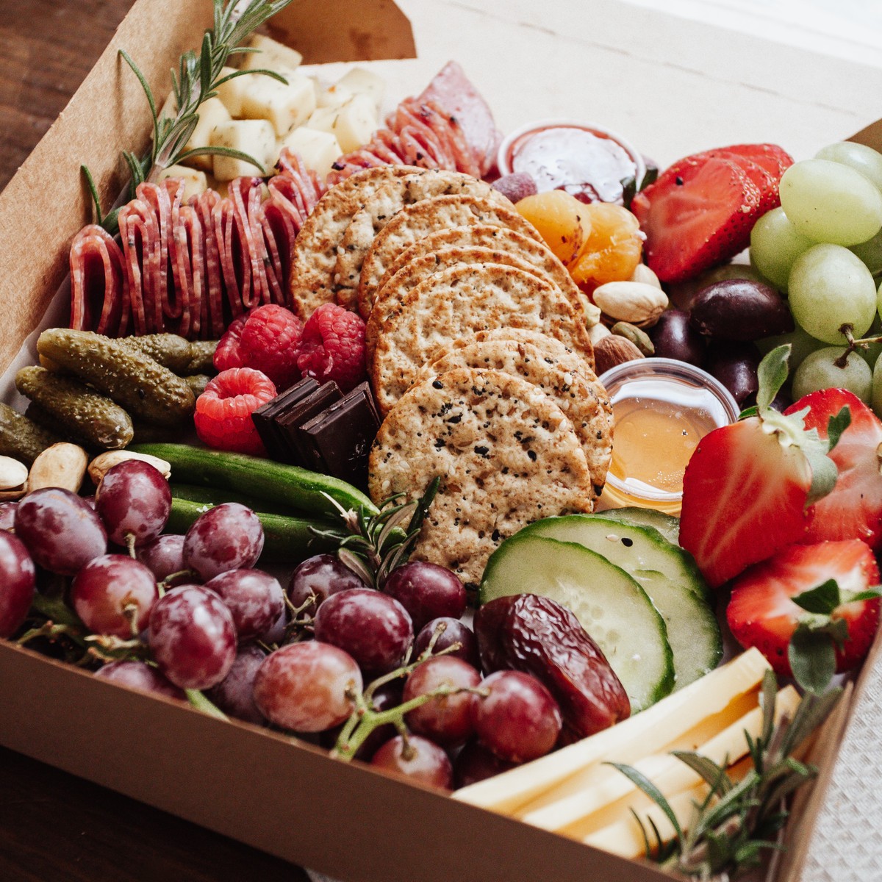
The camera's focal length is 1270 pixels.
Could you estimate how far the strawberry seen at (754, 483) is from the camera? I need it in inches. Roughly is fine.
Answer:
12 inches
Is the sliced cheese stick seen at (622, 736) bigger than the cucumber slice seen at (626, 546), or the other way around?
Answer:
The sliced cheese stick
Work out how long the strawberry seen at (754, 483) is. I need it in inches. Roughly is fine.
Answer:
2 inches
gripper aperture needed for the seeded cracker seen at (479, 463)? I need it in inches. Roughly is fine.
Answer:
2 inches
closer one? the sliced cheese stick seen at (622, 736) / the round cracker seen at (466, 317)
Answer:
The sliced cheese stick
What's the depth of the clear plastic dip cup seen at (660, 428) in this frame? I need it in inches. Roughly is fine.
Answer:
14 inches
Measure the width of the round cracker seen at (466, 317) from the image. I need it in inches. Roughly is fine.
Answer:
2 inches
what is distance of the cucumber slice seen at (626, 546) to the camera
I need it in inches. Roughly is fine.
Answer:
13 inches
